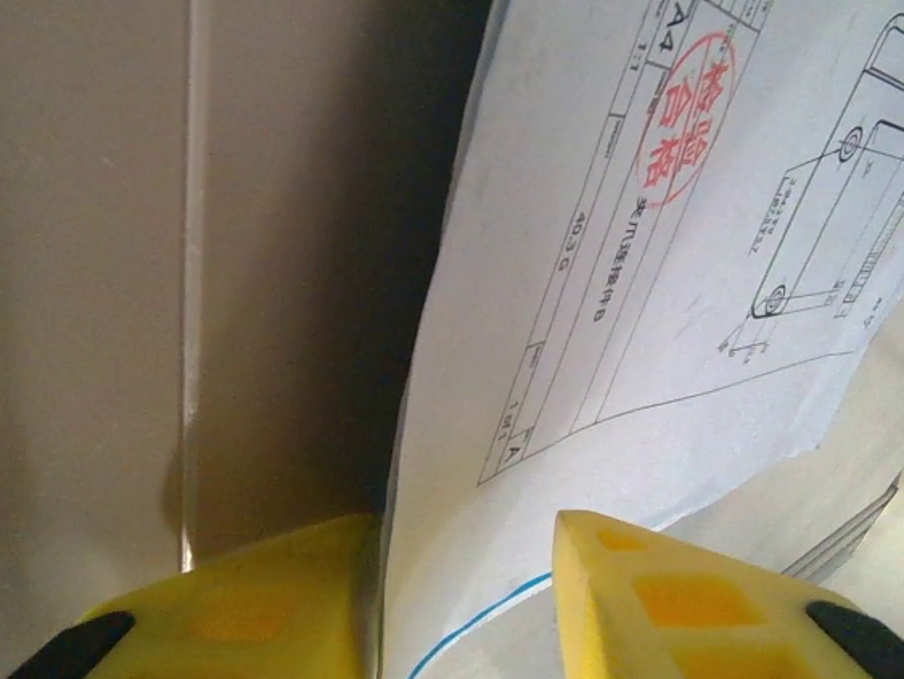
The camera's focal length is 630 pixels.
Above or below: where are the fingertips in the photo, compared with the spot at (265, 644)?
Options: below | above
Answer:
above
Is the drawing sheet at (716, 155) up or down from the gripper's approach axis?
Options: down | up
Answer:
up
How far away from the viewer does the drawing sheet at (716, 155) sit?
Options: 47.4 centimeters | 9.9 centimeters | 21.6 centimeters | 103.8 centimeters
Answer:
9.9 centimeters
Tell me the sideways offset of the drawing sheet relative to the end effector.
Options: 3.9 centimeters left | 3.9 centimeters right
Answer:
3.9 centimeters right
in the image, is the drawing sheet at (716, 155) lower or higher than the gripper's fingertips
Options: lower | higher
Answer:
higher
